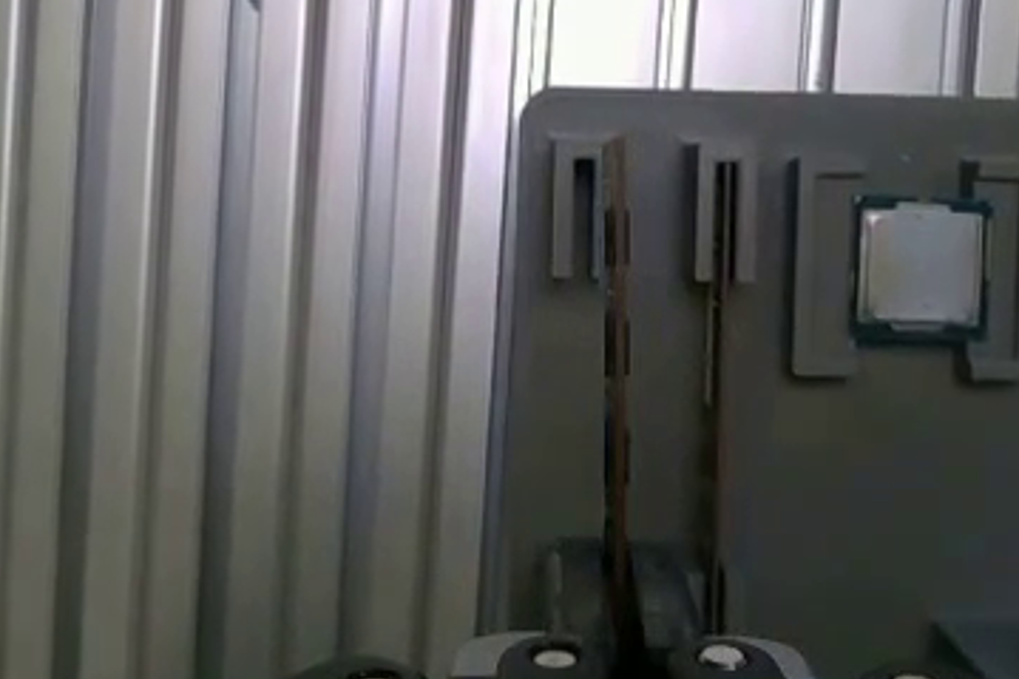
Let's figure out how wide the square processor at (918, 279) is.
34 millimeters
